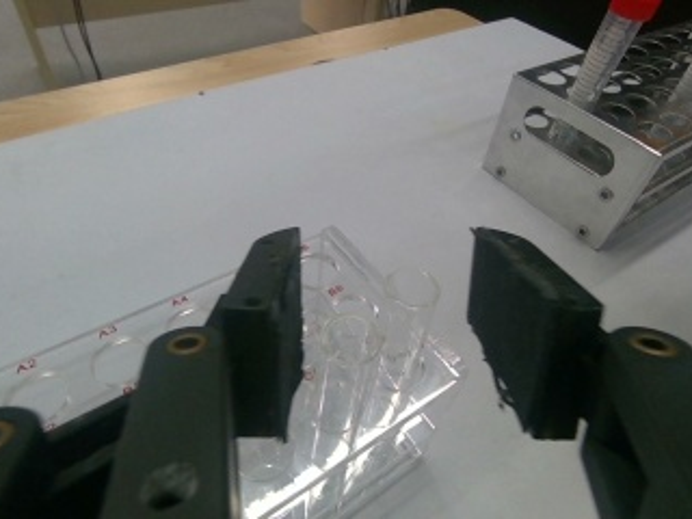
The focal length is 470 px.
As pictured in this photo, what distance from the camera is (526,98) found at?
0.292 m

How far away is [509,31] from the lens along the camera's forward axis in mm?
533

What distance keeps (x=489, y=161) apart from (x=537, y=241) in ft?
0.240

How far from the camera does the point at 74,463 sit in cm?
6.3

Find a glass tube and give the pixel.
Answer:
(411, 310)

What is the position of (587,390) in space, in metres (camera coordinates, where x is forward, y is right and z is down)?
(0.075, 0.038, 0.021)

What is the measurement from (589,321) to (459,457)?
0.488 feet

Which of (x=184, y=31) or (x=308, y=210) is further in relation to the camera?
(x=184, y=31)

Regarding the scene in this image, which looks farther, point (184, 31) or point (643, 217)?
point (184, 31)

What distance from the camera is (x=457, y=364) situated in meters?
0.150

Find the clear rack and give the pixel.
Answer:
(301, 453)

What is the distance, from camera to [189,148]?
0.335 meters

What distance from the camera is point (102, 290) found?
0.245 m

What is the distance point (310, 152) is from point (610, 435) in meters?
0.301

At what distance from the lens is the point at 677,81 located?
30.5 centimetres

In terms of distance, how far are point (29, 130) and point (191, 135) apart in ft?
0.458

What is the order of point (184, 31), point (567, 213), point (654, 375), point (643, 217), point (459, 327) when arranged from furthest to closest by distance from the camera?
point (184, 31), point (643, 217), point (567, 213), point (459, 327), point (654, 375)

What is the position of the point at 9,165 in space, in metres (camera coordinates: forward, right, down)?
(0.307, -0.225, -0.063)

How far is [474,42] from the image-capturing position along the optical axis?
1.654 feet
